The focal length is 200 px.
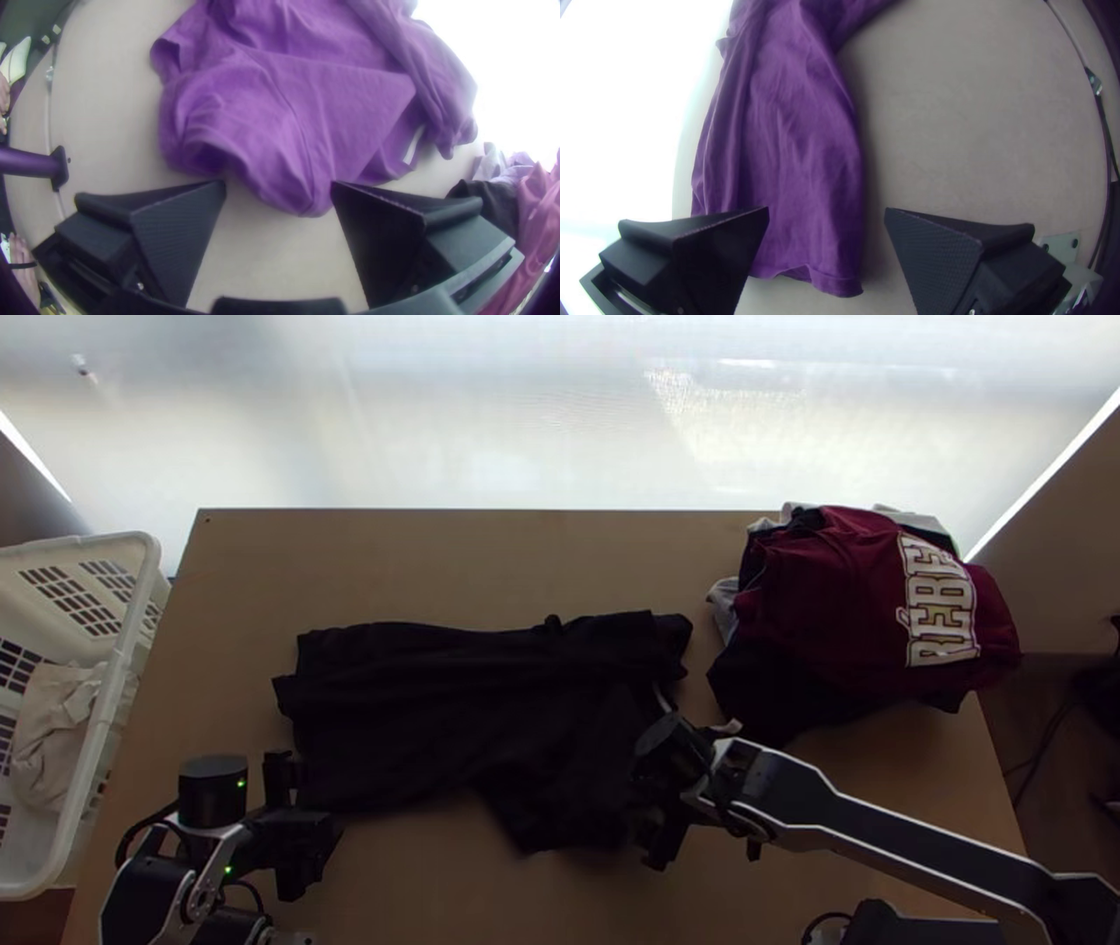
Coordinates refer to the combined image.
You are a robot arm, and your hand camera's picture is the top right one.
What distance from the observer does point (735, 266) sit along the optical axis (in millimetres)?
71

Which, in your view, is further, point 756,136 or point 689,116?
point 689,116

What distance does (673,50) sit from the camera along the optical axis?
481 mm

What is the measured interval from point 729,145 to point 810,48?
149mm

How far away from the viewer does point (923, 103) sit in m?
0.140

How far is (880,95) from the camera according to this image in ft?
0.527

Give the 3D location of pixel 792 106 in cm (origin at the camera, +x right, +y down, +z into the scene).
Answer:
(-3.5, -5.6, 19.9)

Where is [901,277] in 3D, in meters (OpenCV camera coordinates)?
(0.057, 0.088, 0.127)

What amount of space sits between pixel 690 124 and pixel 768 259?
1.266 ft

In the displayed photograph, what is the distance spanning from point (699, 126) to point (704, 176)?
19.9 cm

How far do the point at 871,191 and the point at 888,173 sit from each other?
0.066 feet

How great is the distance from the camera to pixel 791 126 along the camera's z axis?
0.632ft

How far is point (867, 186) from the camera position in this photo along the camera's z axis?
15.5cm

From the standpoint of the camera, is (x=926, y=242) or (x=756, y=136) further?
(x=756, y=136)

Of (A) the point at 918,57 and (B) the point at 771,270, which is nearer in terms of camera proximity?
(A) the point at 918,57

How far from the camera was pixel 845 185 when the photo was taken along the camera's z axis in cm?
15.4

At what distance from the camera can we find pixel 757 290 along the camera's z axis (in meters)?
0.203
